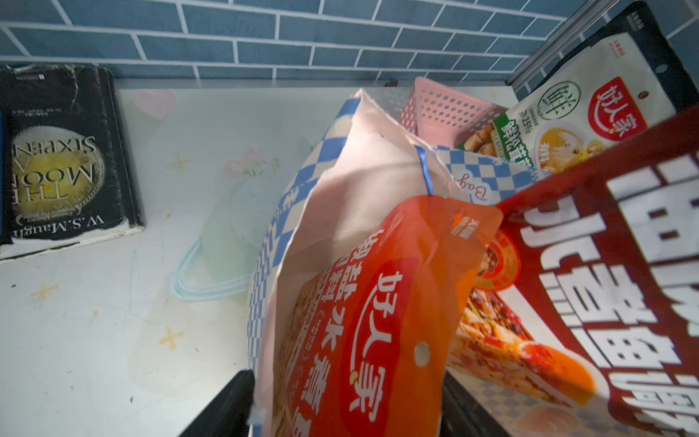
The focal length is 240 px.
For alignment with the dark book at (x=69, y=190), is a rightward move of the end effector required? Reply YES or NO.
Answer: NO
Tell me the along-axis distance from the gripper's tips to the dark book at (x=69, y=190). I need it in inches. No need to be exact. Use a full sentence.
Answer: The approach depth from the fingertips to the dark book at (x=69, y=190) is about 8 inches.
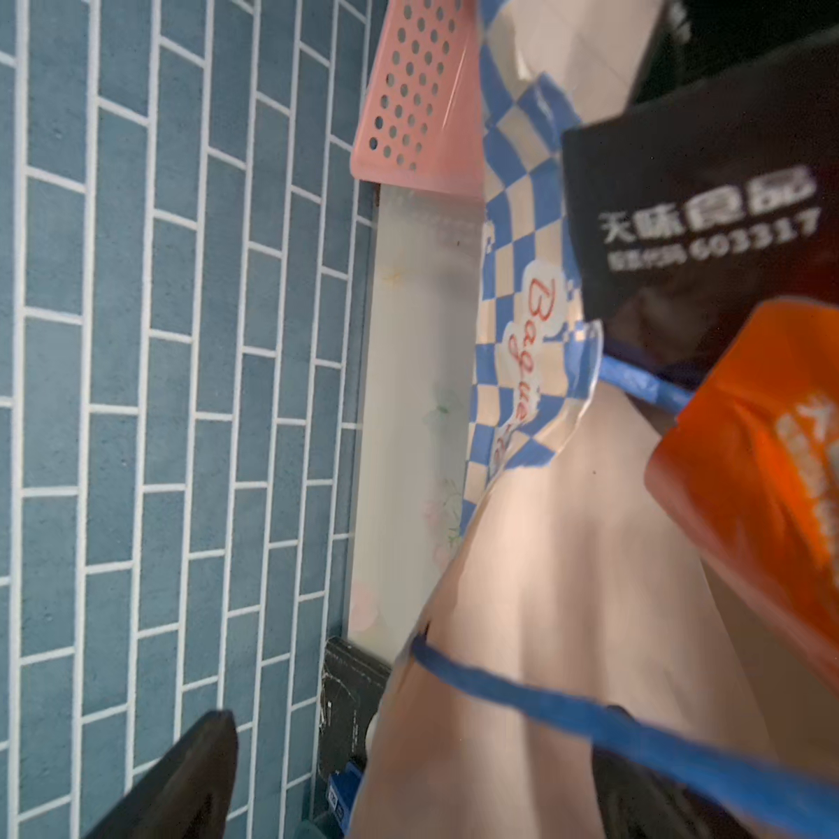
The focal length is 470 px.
Tell me the along-axis distance from the gripper's tips to the pink basket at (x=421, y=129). I need it in inches. No need to be exact. Use a full sentence.
Answer: The approach depth from the fingertips to the pink basket is about 17 inches.
